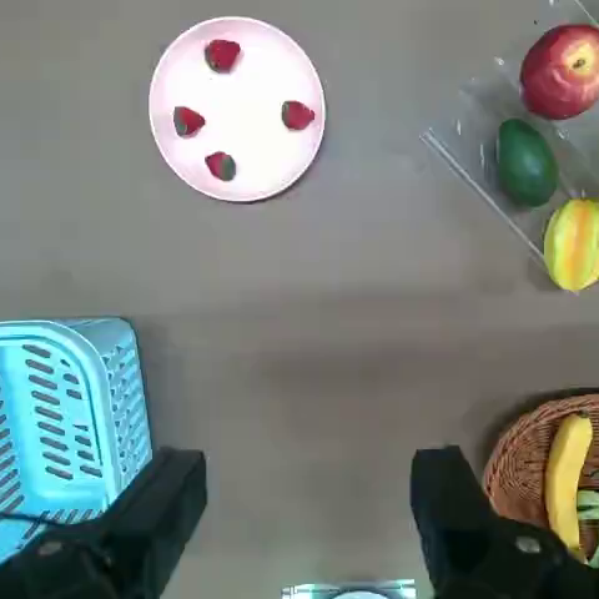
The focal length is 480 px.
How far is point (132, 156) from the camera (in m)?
0.569
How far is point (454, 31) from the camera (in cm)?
55.3
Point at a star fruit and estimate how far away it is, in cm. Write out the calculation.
Pixel: (579, 242)
Opposite edges: (578, 199), (578, 291)
Apparent span = 291 - 199 = 92 px
Physical span ≈ 10.2 cm
Depth = focal length × physical span / apparent span = 480 × 10.2 / 92 = 53.2 cm
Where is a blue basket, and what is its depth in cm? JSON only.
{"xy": [28, 412], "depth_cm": 62.6}
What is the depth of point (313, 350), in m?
0.628
